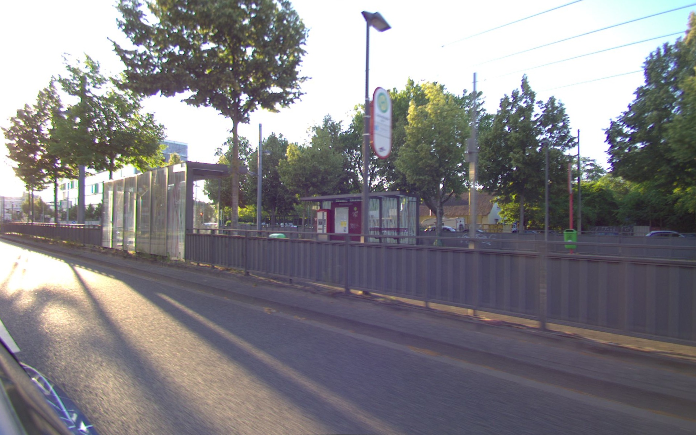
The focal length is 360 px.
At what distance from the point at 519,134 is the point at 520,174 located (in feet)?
8.40

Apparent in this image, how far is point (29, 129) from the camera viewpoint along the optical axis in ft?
66.1

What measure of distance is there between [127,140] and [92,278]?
25.1 feet

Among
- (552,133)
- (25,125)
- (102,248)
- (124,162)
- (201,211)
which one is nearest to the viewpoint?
(102,248)

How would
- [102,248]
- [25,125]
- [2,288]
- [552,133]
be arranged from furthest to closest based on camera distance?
[552,133] → [25,125] → [102,248] → [2,288]

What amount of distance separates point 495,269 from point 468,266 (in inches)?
12.8

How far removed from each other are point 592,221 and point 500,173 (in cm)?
2488

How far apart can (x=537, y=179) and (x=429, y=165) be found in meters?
12.0

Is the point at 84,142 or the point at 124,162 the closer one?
the point at 84,142

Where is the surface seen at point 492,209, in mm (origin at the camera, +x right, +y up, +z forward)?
(21177, 977, 51098)

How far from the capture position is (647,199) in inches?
1424

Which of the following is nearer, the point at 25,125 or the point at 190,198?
the point at 190,198

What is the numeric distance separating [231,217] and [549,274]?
7241 millimetres

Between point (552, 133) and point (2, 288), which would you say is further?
point (552, 133)

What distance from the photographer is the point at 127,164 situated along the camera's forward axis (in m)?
16.5

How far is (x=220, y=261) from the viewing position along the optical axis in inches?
329

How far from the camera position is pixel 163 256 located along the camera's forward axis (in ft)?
34.5

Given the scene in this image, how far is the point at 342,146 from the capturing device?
135 feet

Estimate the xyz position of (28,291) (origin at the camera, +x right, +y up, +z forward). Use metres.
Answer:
(-6.66, -1.55, 7.67)

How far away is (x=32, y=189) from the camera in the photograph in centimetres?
2934

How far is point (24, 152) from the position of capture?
21.3 m

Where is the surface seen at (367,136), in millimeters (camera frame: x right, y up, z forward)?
(390, 1223, 5718)

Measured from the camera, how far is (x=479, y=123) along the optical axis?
4530 millimetres
